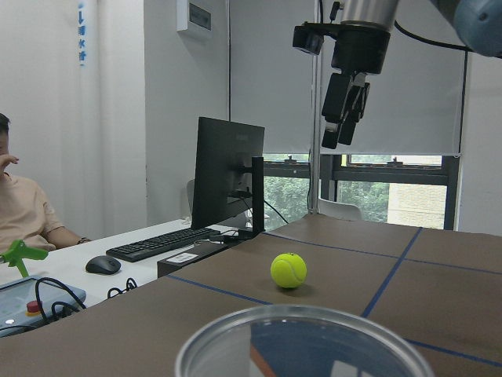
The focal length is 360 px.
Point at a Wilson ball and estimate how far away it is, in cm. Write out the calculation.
Pixel: (288, 267)
Endpoints: (271, 270), (306, 270)
Size in pixels = 306 - 271 = 35 px
True size ≈ 6.7 cm
Depth = focal length · true size / size in pixels = 360 · 6.7 / 35 = 68.9 cm
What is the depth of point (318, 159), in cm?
140.3
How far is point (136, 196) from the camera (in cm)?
239.6
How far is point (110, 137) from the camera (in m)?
2.460
